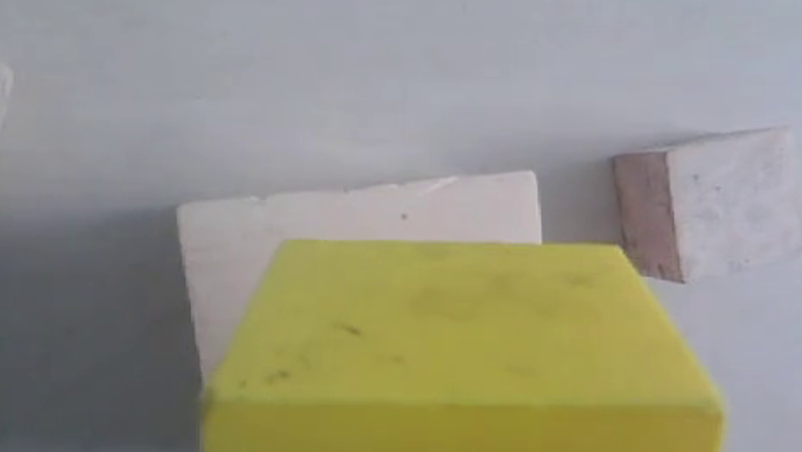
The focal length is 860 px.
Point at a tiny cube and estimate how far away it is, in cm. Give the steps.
Location: (708, 204)
Endpoints: (622, 220), (797, 194)
Apparent size = √((797 - 622)² + (220 - 194)²) = 177 px
True size ≈ 5.2 cm
Depth = focal length × true size / apparent size = 860 × 5.2 / 177 = 25.3 cm
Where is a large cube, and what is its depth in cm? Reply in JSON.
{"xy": [463, 437], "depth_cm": 9.5}
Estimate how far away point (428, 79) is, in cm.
26.5
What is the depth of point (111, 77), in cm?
24.7
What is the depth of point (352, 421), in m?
0.09
